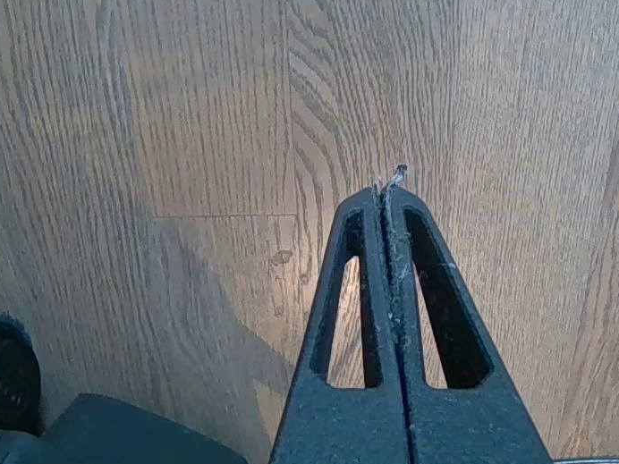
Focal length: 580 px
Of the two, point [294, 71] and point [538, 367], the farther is point [538, 367].
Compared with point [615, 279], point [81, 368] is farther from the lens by 86 mm.
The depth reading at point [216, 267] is 501 mm.
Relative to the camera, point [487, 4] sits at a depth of 395 mm.
